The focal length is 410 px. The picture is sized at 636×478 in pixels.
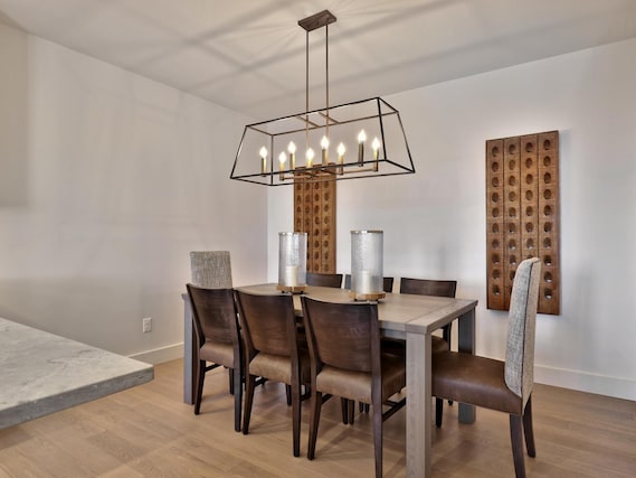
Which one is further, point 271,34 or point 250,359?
point 271,34

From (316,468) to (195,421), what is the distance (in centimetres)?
91

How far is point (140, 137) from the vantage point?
361 cm

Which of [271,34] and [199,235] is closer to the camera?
[271,34]

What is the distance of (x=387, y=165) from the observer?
13.1 feet

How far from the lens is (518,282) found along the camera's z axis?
1.86 metres

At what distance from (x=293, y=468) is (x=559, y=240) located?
8.30ft

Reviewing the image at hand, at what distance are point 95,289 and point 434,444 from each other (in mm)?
2759

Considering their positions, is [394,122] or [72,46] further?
[394,122]

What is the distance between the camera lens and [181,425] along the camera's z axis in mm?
2467

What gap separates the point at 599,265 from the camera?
299 cm

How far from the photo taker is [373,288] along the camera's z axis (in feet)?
8.11

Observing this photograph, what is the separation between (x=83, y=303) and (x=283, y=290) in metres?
1.66

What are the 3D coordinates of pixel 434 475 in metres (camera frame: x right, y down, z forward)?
(0.56, 1.14, 1.96)

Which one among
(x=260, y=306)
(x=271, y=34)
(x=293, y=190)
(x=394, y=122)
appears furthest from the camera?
(x=293, y=190)

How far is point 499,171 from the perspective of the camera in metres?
3.36

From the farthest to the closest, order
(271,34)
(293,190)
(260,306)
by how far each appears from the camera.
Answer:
(293,190), (271,34), (260,306)

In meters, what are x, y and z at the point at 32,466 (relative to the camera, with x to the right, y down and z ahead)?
(-1.41, 1.13, 2.04)

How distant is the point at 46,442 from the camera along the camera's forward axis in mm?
2267

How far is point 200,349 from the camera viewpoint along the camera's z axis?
2.65m

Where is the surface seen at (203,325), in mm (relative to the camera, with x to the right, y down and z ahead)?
(-724, 547, 2601)

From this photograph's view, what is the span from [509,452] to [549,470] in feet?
0.68

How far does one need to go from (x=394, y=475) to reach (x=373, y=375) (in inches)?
19.9
